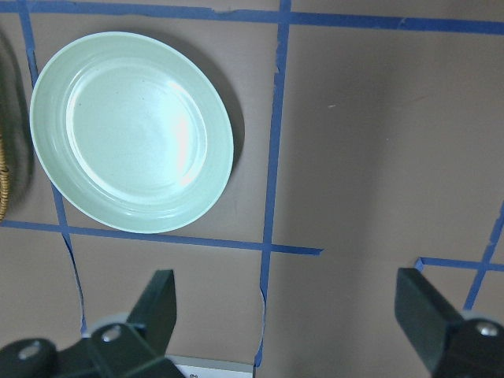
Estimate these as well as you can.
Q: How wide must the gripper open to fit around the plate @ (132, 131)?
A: 19.7 cm wide.
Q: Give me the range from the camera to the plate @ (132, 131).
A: Estimated at 36.8 cm.
